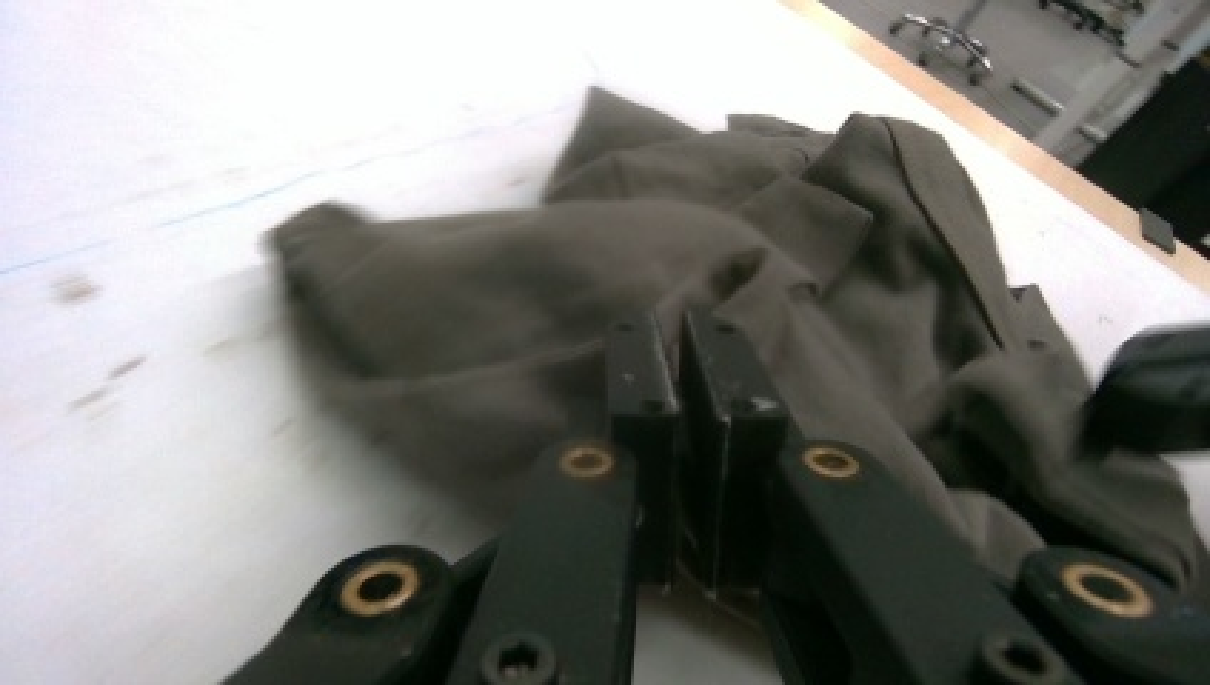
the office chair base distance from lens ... 2.593m.
